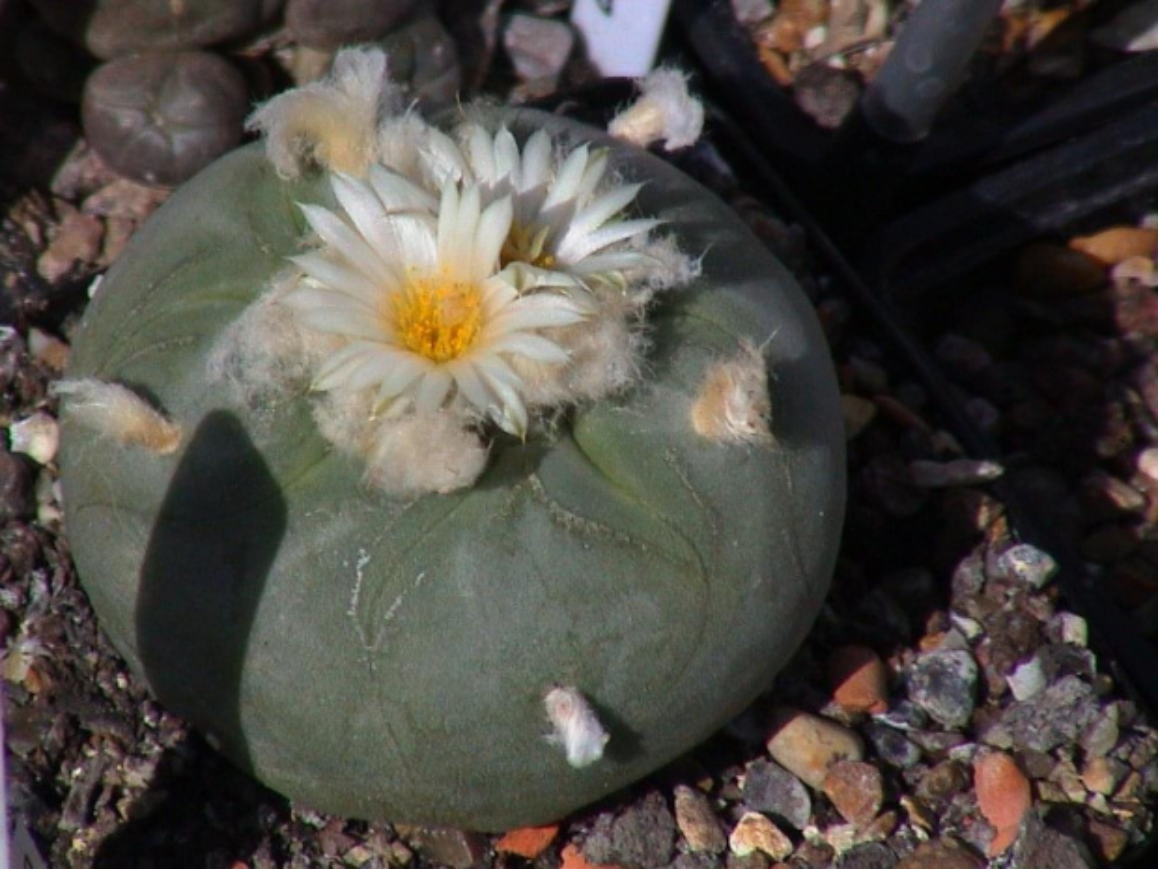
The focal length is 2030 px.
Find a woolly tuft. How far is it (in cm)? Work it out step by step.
Position in the image: (331, 116)
Endpoints: (269, 156), (389, 81)
Size in pixels = √((389 - 269)² + (156 - 81)²) = 142 px
Physical size ≈ 1.3 cm
Depth = focal length × physical size / size in pixels = 2030 × 1.3 / 142 = 18.6 cm
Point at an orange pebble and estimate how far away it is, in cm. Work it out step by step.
Position in the image: (1002, 797)
Endpoints: (996, 752), (1007, 847)
Size in pixels = √((1007 - 996)² + (847 - 752)²) = 96 px
Physical size ≈ 1.1 cm
Depth = focal length × physical size / size in pixels = 2030 × 1.1 / 96 = 23.3 cm
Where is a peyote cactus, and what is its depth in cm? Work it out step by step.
Position in the image: (452, 458)
Endpoints: (71, 369), (833, 554)
Size in pixels = √((833 - 71)² + (554 - 369)²) = 784 px
Physical size ≈ 7.1 cm
Depth = focal length × physical size / size in pixels = 2030 × 7.1 / 784 = 18.4 cm
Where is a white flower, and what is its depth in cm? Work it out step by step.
Position in the image: (424, 301)
Endpoints: (305, 208), (525, 402)
Size in pixels = √((525 - 305)² + (402 - 208)²) = 293 px
Physical size ≈ 2.6 cm
Depth = focal length × physical size / size in pixels = 2030 × 2.6 / 293 = 18.0 cm
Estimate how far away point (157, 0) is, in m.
0.253
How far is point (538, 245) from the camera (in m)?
0.182
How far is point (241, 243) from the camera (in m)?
0.192
